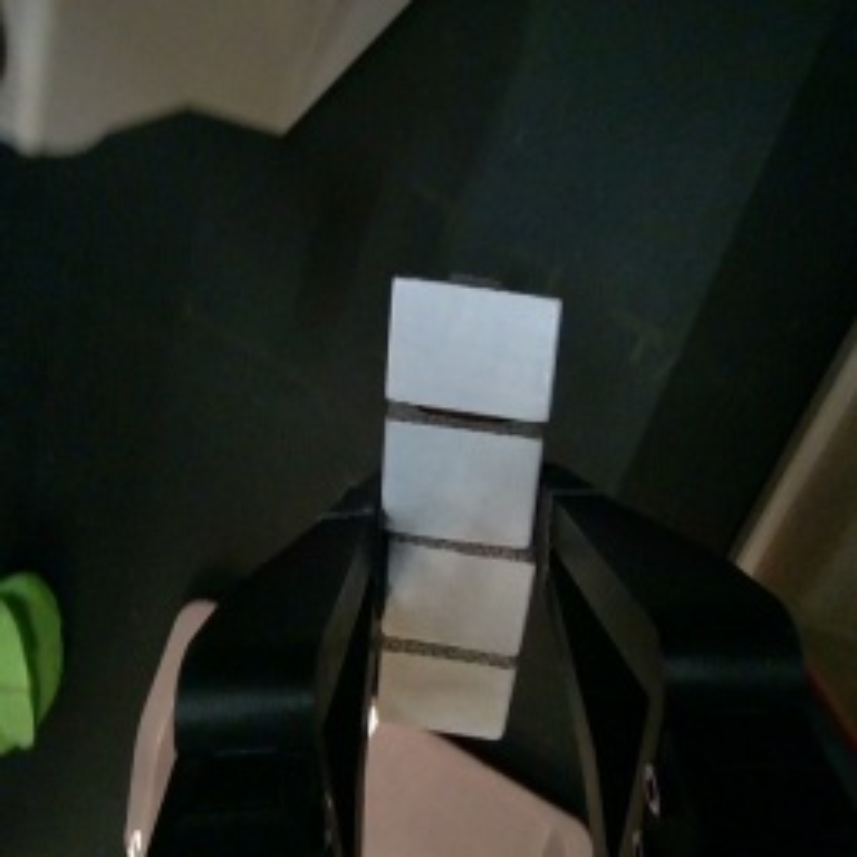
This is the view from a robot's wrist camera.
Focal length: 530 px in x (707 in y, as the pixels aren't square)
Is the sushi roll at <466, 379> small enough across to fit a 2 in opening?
Yes

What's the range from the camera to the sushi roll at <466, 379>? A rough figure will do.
4 in

